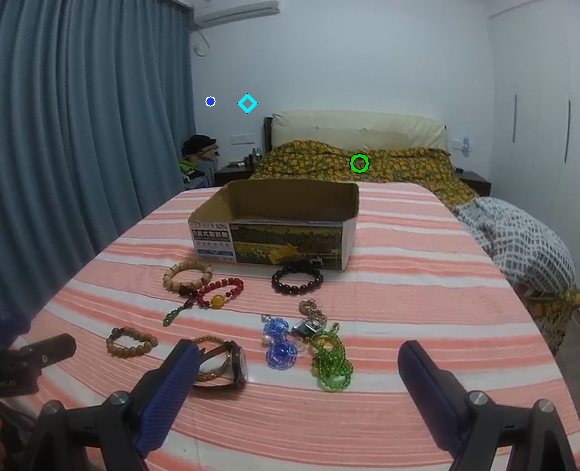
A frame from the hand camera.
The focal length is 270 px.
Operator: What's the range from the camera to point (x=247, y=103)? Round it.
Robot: Depth: 98 inches.
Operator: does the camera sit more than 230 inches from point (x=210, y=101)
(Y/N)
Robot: N
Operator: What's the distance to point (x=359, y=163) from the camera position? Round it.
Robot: 86 inches, roughly.
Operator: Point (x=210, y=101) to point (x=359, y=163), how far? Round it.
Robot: Approximately 66 inches.
